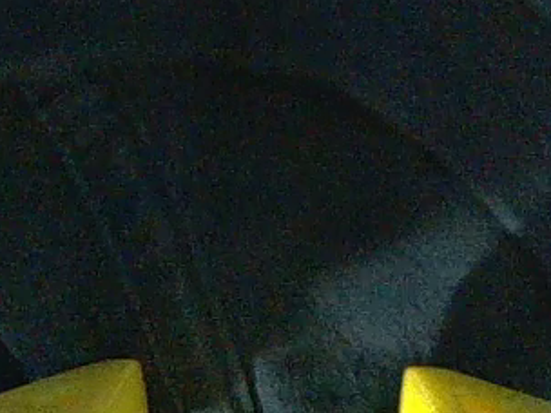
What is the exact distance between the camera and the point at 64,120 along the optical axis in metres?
0.10

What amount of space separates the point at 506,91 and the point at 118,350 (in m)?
0.08

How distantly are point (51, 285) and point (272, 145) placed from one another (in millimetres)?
38

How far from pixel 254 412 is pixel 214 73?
5.1 cm

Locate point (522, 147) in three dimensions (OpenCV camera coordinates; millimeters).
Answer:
(43, -10, 122)

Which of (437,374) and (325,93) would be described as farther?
(325,93)

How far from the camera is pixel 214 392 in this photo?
107 mm

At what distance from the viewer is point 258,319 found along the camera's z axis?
0.356 feet

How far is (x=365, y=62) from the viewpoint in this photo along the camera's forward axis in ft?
0.36

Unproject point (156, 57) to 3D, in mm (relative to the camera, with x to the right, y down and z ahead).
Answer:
(-17, -22, 100)

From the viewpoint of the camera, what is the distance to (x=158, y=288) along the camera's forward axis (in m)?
0.10

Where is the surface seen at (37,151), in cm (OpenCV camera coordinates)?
(-3.3, -0.8, 9.6)

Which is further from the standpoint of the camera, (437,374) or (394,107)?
(394,107)

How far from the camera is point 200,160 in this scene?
104 millimetres

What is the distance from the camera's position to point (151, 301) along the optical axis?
10.3 cm

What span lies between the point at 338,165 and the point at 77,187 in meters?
0.04

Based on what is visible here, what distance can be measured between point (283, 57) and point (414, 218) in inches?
1.33

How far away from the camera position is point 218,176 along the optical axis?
0.10 metres

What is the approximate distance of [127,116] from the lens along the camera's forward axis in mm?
100
